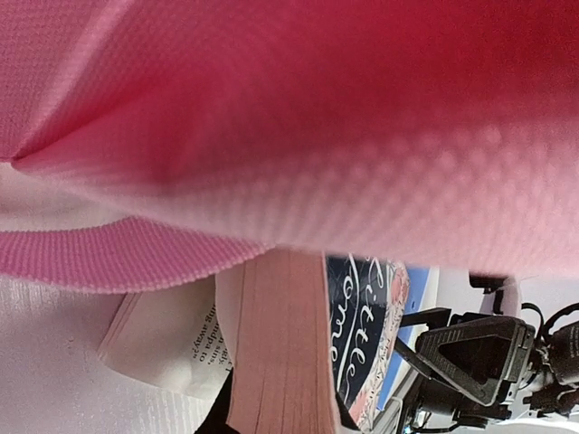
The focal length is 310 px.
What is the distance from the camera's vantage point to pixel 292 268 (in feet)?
0.230

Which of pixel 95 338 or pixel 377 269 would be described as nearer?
pixel 95 338

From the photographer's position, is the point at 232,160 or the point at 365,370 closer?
the point at 232,160

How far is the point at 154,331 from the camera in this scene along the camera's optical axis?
0.287 ft

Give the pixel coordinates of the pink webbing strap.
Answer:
(99, 258)

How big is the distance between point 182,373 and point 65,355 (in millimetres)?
43

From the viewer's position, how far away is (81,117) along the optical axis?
0.191ft

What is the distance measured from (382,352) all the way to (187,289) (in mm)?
145

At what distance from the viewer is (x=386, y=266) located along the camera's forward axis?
0.614 ft

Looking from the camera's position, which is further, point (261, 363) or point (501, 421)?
point (501, 421)

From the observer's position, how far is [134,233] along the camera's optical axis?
6.6 centimetres

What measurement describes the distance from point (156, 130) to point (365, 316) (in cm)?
14.5

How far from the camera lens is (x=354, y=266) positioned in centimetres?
14.6

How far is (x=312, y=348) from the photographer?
0.062 m

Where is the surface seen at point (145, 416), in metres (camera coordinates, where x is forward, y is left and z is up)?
(0.080, 0.046, -0.069)

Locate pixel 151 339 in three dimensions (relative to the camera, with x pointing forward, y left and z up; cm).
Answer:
(8.6, 4.1, -4.1)

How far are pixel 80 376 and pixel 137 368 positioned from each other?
2.0 cm

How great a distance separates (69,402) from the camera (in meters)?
0.061
